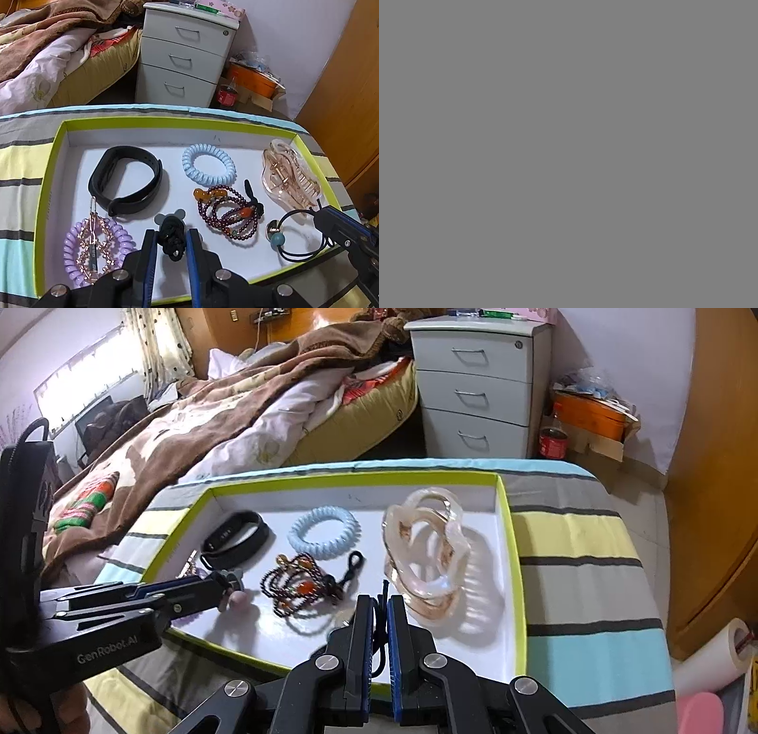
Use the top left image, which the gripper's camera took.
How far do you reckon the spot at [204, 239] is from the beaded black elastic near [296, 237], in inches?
About 4.1 inches.

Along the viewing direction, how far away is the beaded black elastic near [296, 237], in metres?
That's 0.176 metres.

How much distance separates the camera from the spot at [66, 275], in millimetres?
100 millimetres or so.

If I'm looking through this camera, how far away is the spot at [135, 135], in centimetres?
I'd estimate 19.4 centimetres.

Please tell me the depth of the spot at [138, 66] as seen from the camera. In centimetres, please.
91.8 centimetres.

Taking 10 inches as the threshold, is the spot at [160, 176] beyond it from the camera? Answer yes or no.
No.

